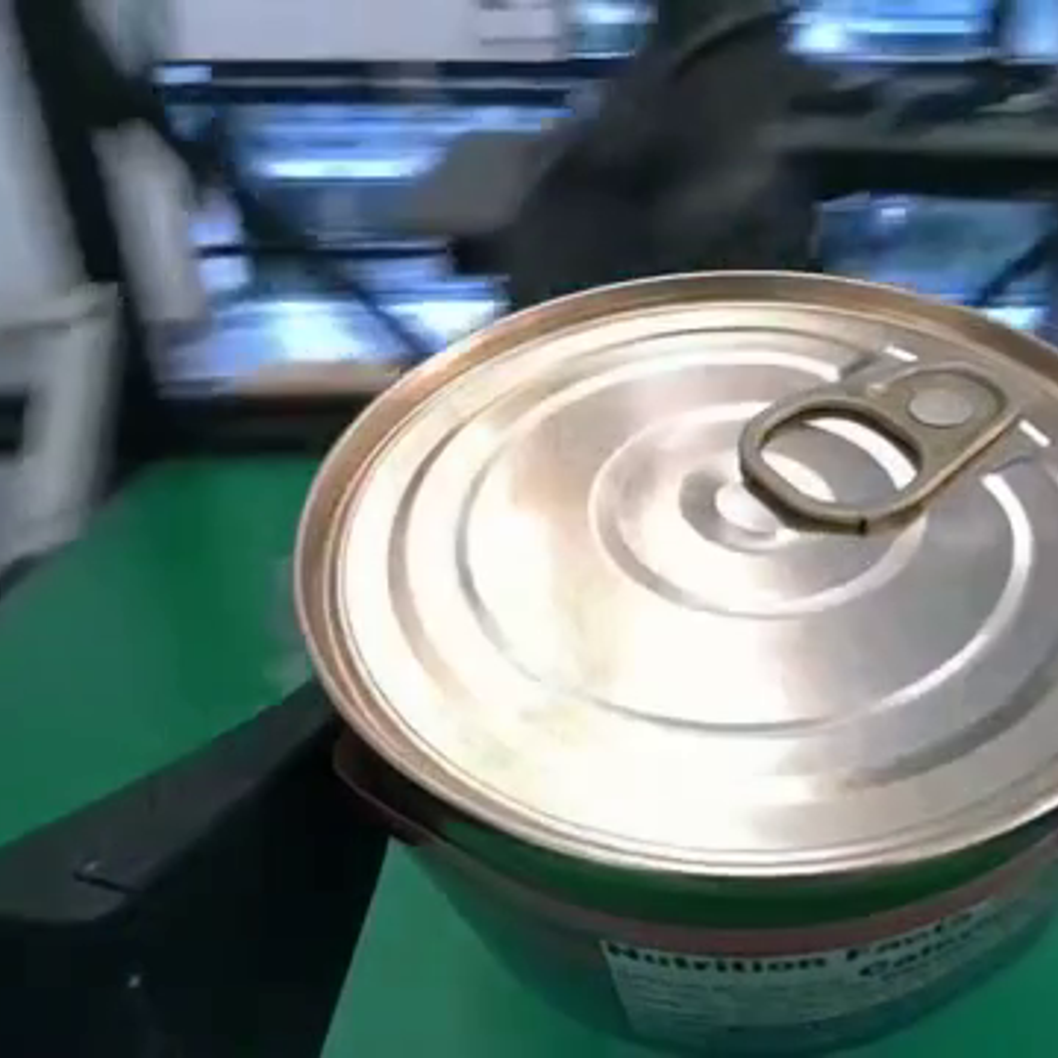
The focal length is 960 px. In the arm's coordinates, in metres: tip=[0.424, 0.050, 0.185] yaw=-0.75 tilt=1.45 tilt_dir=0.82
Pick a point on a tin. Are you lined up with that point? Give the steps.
Tin: at (756, 589)
Where the gripper would land if lowered straight down: (741, 693)
Error right in the picture ≈ 0.000 m
Error up in the picture ≈ -0.013 m (measured in the arm's xy plane; from this camera angle, the point appears above the landing spot)
Picture right, in the arm's axes = (cos(yaw), sin(yaw)) = (cos(-0.75), sin(-0.75)) = (0.732, -0.682)
Picture up, in the arm's axes = (-sin(yaw), cos(yaw)) = (0.682, 0.732)
Move = error right × picture right + error up × picture up = 0.000 × (0.732, -0.682) + (-0.013) × (0.682, 0.732) = (-0.009, -0.010) m
Goal = tip + move = (0.424, 0.050) + (-0.009, -0.010) = (0.415, 0.040) m
Length of the move = √((-0.009)² + (-0.010)²) = 0.013 m
Lined up (within 0.02 m)? 0.013 < 0.02, so yes
